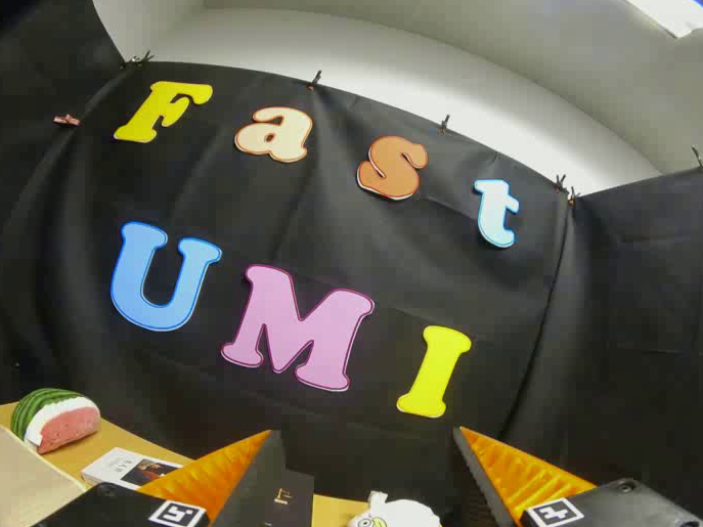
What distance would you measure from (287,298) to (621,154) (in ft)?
7.107

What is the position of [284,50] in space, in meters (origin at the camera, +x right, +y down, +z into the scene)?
(-0.316, -1.121, 1.208)

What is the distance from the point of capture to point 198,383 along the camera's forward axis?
2.515 feet

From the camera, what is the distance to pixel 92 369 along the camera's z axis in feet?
2.311

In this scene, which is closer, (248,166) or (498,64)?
(248,166)

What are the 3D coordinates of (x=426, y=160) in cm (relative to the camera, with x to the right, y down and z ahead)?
(24.1, -39.9, 105.2)

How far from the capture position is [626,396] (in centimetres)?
62.2

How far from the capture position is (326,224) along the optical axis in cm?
92.8

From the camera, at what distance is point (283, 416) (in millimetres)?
782

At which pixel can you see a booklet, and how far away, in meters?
[127,469], 0.429 meters

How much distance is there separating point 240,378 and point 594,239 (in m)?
1.313

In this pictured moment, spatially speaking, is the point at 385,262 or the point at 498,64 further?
the point at 498,64

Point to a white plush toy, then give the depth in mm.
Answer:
(393, 524), 435 mm

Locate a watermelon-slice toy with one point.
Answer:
(53,419)

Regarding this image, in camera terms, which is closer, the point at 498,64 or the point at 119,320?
the point at 119,320

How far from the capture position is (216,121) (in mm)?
951

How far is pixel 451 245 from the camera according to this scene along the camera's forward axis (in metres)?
1.004

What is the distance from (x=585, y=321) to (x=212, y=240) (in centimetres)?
120.4

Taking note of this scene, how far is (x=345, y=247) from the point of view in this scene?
0.926 metres

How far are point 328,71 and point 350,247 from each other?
928mm
